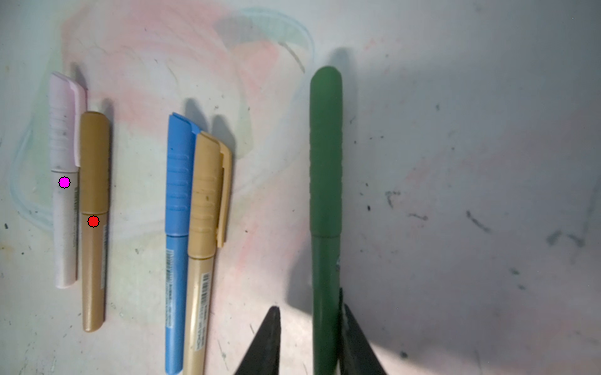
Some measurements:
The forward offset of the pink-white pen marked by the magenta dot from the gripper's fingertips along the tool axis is 71 mm.
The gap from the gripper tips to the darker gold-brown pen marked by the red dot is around 144 mm.
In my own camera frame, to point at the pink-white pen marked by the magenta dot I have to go up.
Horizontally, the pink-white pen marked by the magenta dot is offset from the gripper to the left.
